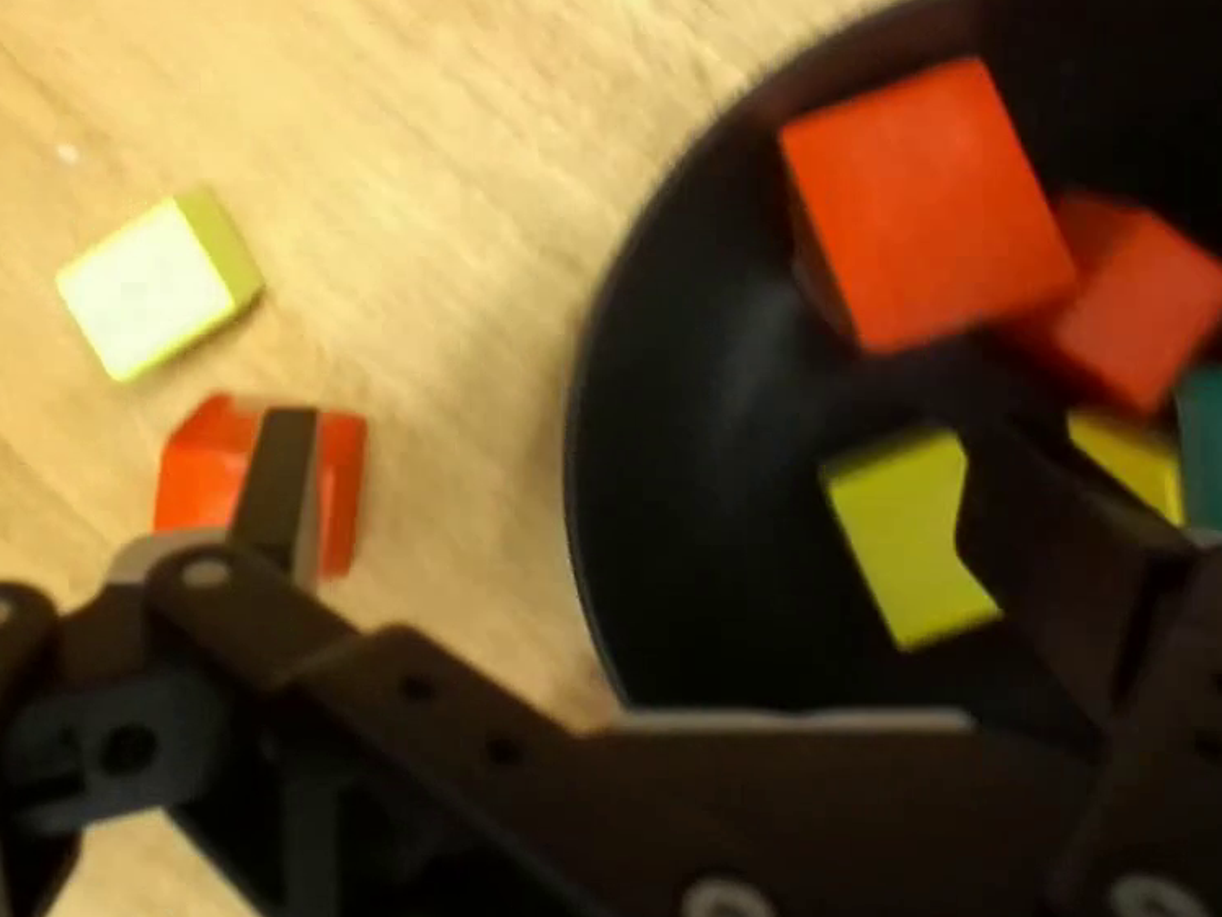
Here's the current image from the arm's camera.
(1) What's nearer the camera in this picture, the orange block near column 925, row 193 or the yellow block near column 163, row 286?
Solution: the orange block
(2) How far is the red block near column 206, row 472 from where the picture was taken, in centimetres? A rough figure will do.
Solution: 26 centimetres
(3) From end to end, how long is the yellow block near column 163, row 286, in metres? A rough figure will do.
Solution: 0.04 metres
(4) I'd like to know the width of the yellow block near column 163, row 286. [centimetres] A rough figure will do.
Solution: 3 centimetres
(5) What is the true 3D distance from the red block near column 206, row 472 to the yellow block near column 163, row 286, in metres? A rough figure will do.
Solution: 0.04 metres
